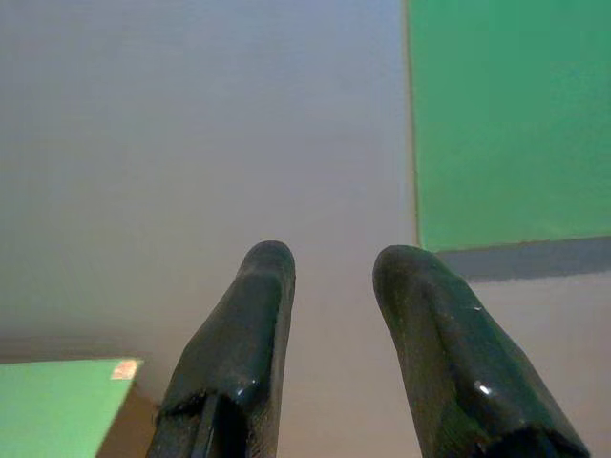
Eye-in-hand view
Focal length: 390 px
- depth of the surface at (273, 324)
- About 66 mm
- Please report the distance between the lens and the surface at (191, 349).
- About 62 mm
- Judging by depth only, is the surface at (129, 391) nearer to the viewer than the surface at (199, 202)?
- No
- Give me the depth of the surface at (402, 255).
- About 92 mm
